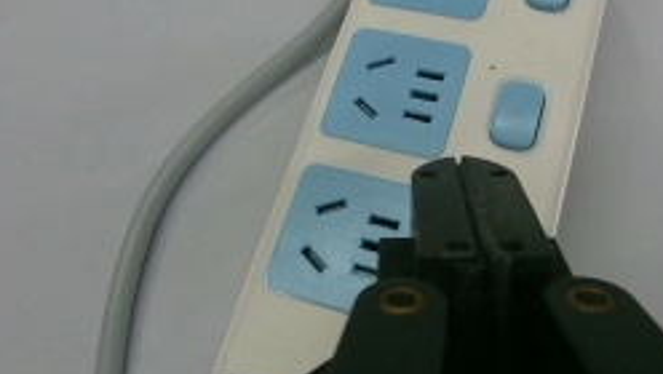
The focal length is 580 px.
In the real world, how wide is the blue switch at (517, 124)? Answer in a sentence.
The blue switch at (517, 124) is approximately 1.1 centimetres in width.

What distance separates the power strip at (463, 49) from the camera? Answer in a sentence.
The photo places the power strip at (463, 49) at a depth of 15.7 centimetres.

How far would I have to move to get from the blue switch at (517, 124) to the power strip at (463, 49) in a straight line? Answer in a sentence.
The segment joining the blue switch at (517, 124) and the power strip at (463, 49) has a length of 2.7 centimetres.

